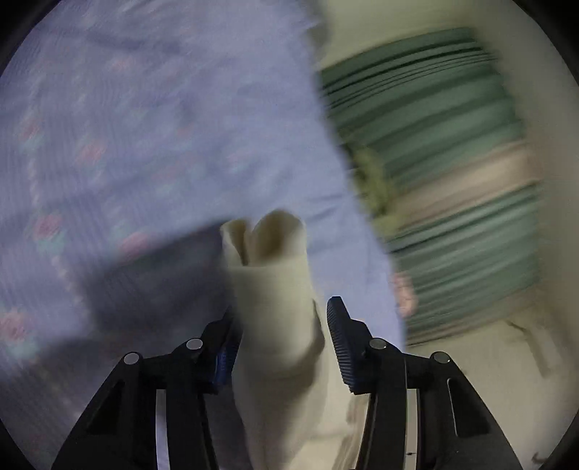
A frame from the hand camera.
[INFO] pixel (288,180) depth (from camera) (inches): 11.8
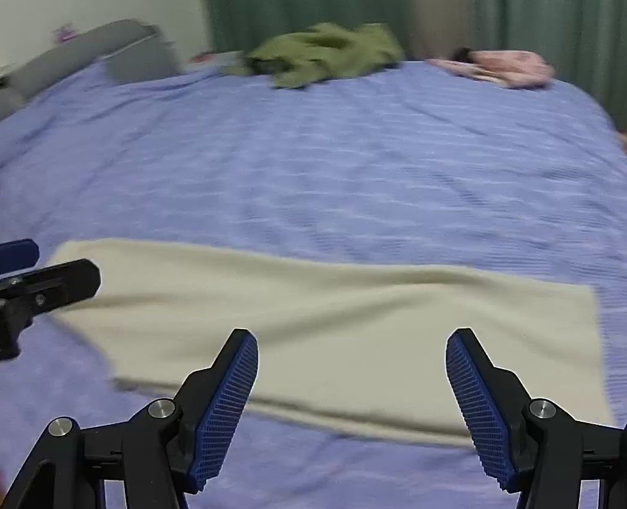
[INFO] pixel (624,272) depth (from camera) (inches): 17.7
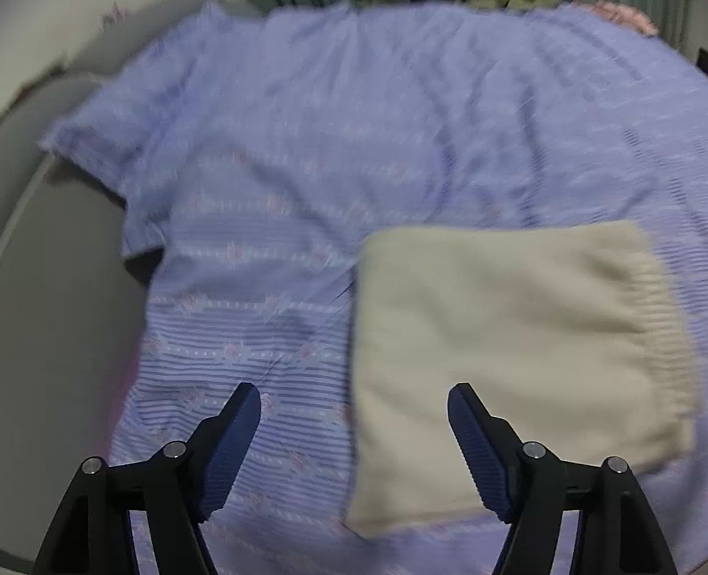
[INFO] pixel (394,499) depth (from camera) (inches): 7.0
